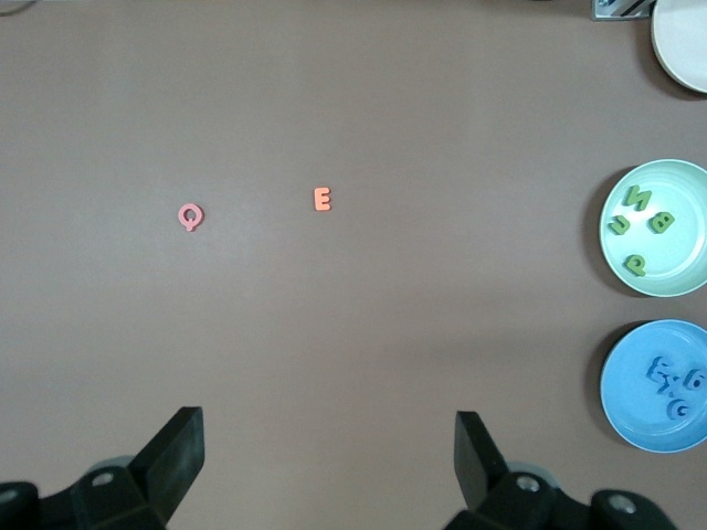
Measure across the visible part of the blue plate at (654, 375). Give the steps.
True span ≈ 19.3 cm
Edge pixels: (653, 321), (653, 451)
Apparent span = 451 − 321 = 130 px
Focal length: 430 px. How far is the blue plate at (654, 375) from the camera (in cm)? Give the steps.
Depth = focal length × true span / apparent span = 430 × 19.3 / 130 = 63.8 cm
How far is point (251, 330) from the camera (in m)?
0.623
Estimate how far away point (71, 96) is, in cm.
60.3
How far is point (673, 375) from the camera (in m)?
0.640
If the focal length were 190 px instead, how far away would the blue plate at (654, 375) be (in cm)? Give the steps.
Depth = focal length × true span / apparent span = 190 × 19.3 / 130 = 28.2 cm
